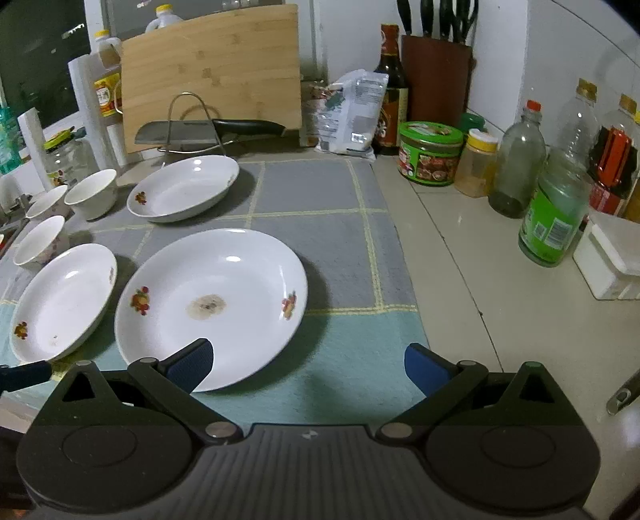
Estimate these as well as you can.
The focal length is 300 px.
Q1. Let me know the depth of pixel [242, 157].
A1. about 51.4 centimetres

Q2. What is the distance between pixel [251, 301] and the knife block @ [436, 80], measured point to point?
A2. about 45.7 centimetres

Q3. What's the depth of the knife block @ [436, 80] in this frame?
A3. about 39.1 centimetres

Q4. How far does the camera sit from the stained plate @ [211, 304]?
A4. about 27.0 centimetres

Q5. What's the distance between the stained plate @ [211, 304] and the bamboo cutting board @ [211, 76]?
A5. about 41.5 centimetres

